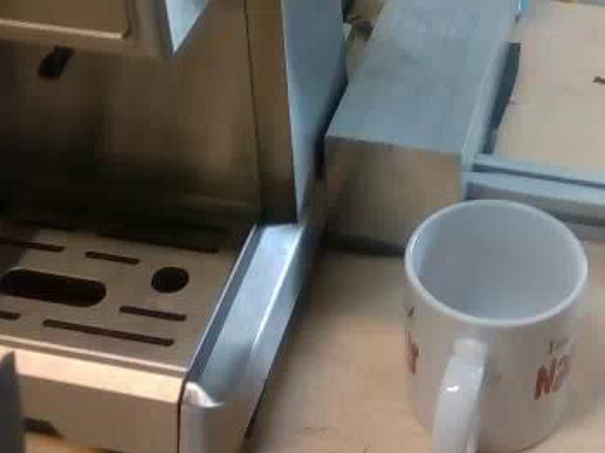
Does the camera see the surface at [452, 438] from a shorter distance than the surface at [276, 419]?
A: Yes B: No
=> A: Yes
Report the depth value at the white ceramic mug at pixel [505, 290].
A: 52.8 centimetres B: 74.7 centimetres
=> A: 52.8 centimetres
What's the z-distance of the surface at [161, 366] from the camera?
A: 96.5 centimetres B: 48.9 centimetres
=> B: 48.9 centimetres
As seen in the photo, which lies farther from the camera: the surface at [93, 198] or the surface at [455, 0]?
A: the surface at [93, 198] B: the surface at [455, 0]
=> B: the surface at [455, 0]
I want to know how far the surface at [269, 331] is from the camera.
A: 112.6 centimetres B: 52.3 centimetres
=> B: 52.3 centimetres
